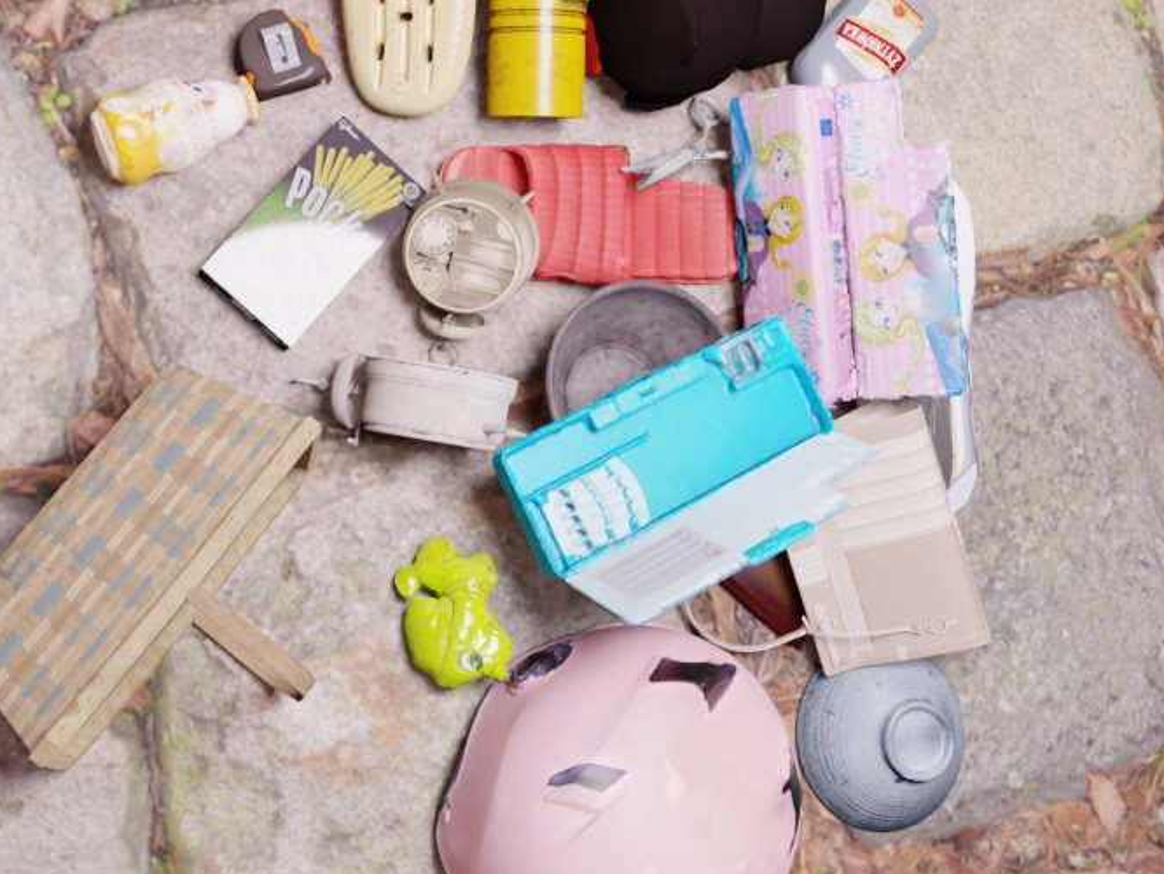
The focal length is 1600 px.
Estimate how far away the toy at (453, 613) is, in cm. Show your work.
Edge pixels: (437, 537), (466, 684)
True size ≈ 10.1 cm
Size in pixels = √((466 - 437)² + (684 - 537)²) = 150 px
Depth = focal length × true size / size in pixels = 1600 × 10.1 / 150 = 107.7 cm
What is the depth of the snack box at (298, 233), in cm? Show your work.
Edge pixels: (383, 153), (240, 310)
True size ≈ 14.7 cm
Size in pixels = √((383 - 240)² + (310 - 153)²) = 212 px
Depth = focal length × true size / size in pixels = 1600 × 14.7 / 212 = 110.9 cm
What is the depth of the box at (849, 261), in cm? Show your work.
Edge pixels: (849, 82), (849, 402)
True size ≈ 22.5 cm
Size in pixels = 402 - 82 = 320 px
Depth = focal length × true size / size in pixels = 1600 × 22.5 / 320 = 112.5 cm
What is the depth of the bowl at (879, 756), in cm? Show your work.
Edge pixels: (879, 665), (879, 832)
True size ≈ 11.9 cm
Size in pixels = 832 - 665 = 167 px
Depth = focal length × true size / size in pixels = 1600 × 11.9 / 167 = 114.0 cm
